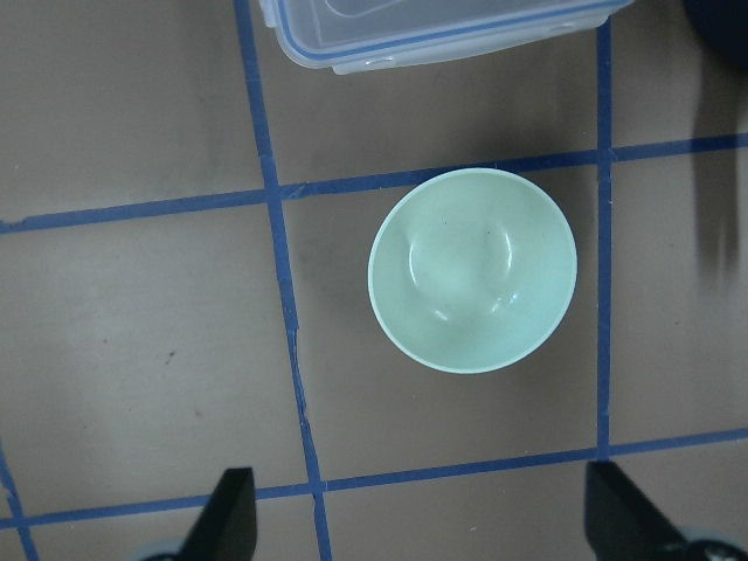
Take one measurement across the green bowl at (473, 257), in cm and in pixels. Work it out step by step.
Physical span ~ 13.3 cm
Edge pixels: (368, 271), (575, 271)
Apparent span = 575 - 368 = 207 px
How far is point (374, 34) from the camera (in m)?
0.290
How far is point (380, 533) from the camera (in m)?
0.462
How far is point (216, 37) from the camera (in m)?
0.357
